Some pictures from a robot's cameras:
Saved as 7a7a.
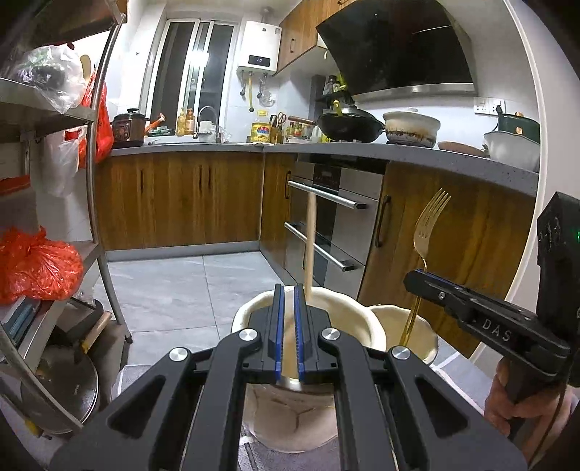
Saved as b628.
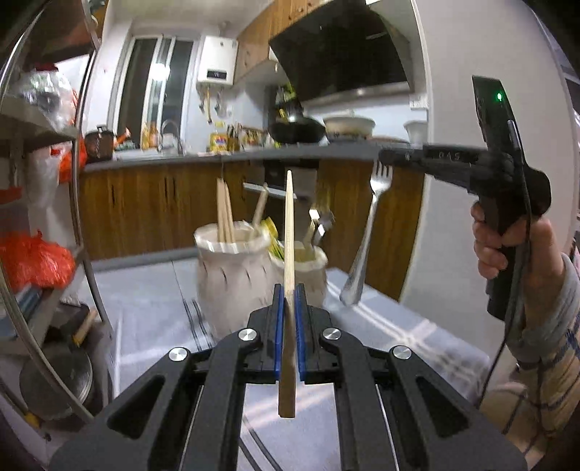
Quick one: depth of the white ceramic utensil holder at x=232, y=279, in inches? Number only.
8.5
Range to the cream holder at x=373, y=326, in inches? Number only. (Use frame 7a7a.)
4.5
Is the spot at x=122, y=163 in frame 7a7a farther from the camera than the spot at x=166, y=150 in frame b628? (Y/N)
N
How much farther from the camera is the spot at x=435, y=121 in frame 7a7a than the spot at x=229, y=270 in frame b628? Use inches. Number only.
16.0
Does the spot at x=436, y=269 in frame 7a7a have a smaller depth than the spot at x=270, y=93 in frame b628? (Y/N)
Y
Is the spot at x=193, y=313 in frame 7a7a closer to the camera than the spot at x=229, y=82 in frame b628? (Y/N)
Y
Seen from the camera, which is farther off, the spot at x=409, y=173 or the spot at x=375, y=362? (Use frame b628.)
spot at x=409, y=173
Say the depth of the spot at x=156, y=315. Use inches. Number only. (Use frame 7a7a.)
36.0
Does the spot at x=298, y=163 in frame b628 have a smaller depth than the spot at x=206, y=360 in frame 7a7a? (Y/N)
N
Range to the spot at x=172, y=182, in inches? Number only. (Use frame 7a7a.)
50.4
